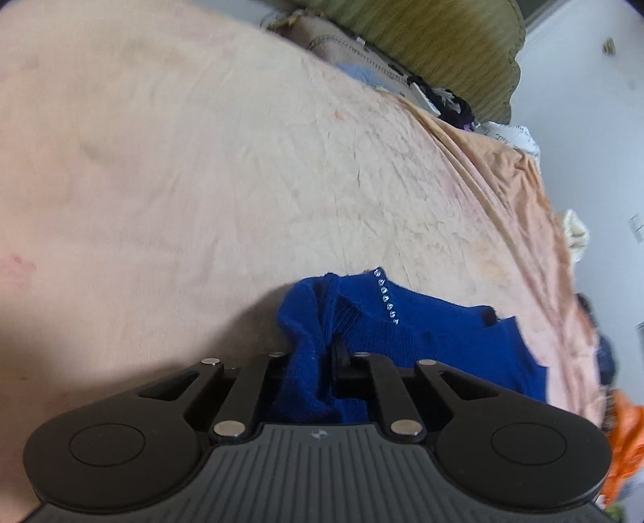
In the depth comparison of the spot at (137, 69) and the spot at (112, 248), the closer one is the spot at (112, 248).
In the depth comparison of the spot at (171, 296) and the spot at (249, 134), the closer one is the spot at (171, 296).
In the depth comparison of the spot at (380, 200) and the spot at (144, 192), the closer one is the spot at (144, 192).
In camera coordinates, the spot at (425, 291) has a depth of 26 centimeters.
